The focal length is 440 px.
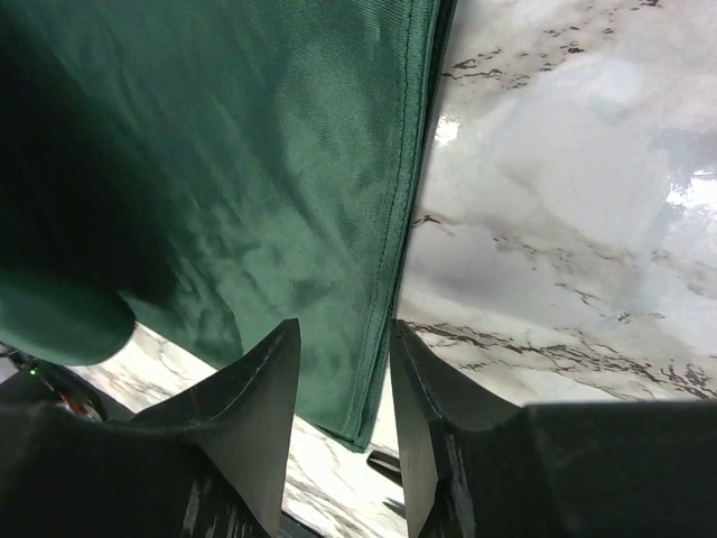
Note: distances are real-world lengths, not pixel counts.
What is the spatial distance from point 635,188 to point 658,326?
4.3 cm

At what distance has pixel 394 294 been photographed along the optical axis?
0.17m

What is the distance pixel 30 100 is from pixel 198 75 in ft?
0.40

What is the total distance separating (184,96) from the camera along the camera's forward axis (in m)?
0.16

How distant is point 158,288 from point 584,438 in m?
0.27

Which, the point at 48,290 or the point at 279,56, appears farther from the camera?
the point at 48,290

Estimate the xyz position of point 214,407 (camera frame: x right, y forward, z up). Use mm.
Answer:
(-26, 78, -24)

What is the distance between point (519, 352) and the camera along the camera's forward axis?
6.12 inches

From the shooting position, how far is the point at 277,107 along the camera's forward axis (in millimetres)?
145

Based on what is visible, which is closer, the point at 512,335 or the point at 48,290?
the point at 512,335

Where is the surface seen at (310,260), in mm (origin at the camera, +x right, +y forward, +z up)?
(-21, 179, 4)

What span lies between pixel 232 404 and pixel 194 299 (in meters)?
0.18

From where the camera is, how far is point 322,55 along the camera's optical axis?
0.411 ft

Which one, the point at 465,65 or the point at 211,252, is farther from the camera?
the point at 211,252

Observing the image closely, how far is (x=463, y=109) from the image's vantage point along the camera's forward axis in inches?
4.62

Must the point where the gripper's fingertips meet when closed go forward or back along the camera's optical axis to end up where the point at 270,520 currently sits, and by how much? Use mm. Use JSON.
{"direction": "back", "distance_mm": 48}

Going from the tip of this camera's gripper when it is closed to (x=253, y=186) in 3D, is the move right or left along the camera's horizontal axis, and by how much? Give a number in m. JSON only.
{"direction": "left", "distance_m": 0.036}

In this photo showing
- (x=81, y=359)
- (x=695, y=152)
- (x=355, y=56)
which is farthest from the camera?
(x=81, y=359)

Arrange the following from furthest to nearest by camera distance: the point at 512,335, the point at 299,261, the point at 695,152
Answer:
the point at 299,261 > the point at 512,335 > the point at 695,152

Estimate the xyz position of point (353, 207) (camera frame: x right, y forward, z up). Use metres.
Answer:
(-0.003, 0.152, 0.022)

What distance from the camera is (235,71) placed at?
0.476ft

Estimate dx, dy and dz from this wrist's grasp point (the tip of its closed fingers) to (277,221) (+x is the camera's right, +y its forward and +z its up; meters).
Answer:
(-0.028, 0.028, 0.040)

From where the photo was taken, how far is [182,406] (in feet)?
0.26

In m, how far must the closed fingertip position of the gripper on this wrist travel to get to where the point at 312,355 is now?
0.08

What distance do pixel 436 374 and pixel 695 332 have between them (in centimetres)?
8.0

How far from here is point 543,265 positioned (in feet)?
0.43
